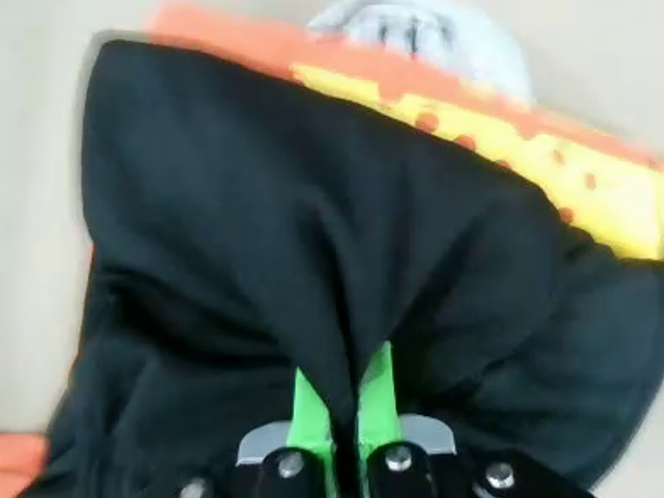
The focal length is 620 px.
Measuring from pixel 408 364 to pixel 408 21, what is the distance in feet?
0.341

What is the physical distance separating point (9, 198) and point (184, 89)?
148 mm

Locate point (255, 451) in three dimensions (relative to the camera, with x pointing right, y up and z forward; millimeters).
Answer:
(-15, -37, 111)

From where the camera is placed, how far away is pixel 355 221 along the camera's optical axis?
0.130 metres

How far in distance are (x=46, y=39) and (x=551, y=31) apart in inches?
8.04

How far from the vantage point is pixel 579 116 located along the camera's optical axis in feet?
0.767

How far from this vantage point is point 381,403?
11.7 cm

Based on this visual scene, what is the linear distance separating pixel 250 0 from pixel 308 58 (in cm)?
7.1

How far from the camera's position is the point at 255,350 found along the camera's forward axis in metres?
0.144

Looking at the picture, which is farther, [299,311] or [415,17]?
[415,17]

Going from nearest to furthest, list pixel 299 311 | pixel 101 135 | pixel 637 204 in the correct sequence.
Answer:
pixel 299 311
pixel 101 135
pixel 637 204

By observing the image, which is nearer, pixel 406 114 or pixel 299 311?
pixel 299 311

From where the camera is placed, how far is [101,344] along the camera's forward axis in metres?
0.151

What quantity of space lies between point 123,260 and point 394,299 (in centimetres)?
6.8

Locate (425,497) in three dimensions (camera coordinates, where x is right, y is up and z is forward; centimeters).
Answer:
(1.4, -3.9, 9.2)

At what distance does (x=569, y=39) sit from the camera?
0.225m

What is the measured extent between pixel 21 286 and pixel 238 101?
6.76 inches

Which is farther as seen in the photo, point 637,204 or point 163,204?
point 637,204

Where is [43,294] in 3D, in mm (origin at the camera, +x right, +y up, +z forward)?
(-128, -21, 254)

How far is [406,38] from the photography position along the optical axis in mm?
180

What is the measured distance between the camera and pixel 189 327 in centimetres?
14.7

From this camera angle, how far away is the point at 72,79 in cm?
23.0

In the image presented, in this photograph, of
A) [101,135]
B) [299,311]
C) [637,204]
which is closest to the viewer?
[299,311]
